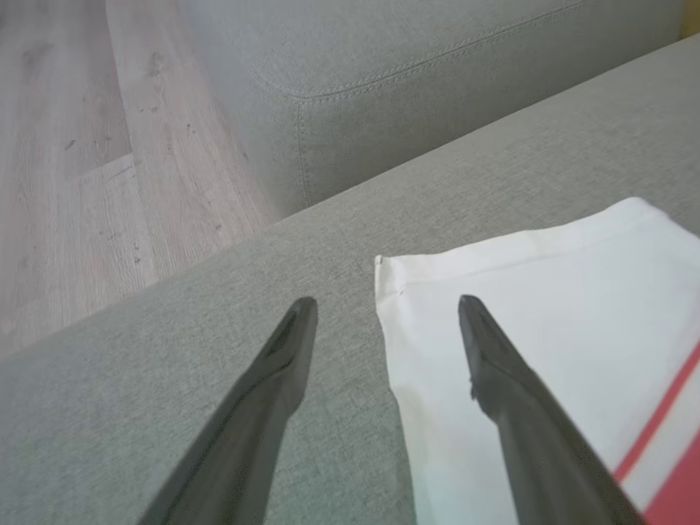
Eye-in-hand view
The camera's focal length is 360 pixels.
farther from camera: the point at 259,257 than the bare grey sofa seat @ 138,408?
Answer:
yes
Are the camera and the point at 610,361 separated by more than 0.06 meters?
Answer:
yes
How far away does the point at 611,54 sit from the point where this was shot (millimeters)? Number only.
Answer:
375
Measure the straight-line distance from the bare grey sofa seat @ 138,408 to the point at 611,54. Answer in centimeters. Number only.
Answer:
53.7
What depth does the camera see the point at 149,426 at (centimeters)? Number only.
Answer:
15.2
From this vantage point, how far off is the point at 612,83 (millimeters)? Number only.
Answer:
230
